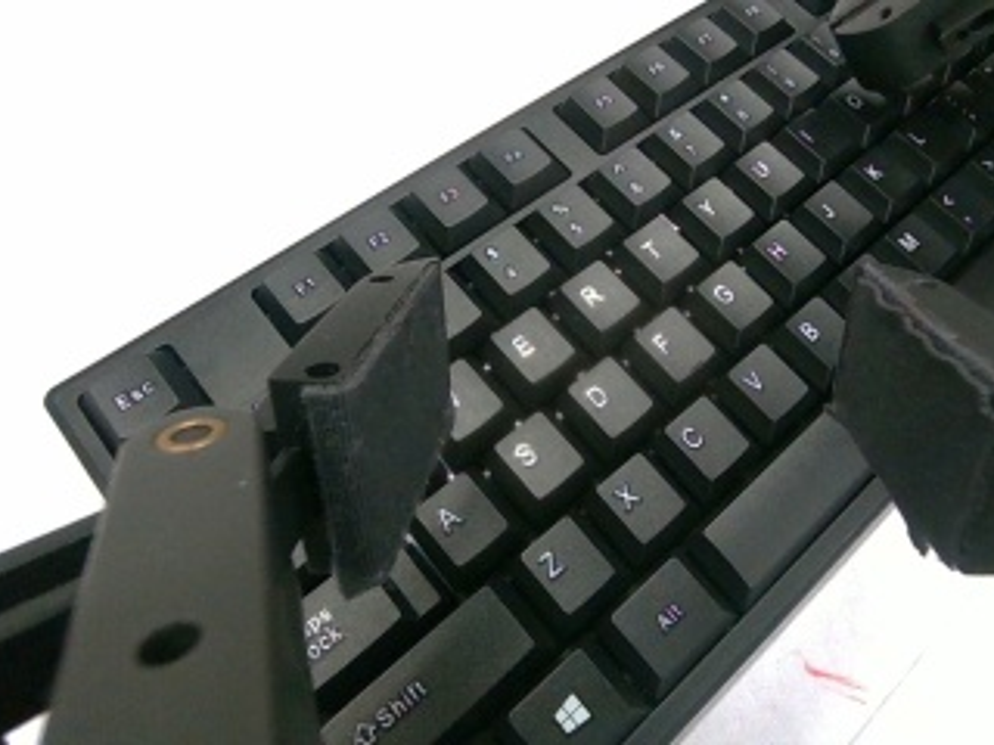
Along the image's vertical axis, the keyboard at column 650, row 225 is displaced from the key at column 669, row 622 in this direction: up.
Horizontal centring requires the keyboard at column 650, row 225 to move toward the left.
